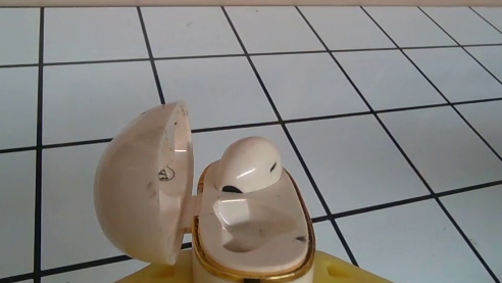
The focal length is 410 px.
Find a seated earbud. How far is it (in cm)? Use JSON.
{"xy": [250, 163], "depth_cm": 8.8}
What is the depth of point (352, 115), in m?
0.386
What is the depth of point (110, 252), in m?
0.253
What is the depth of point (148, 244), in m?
0.065
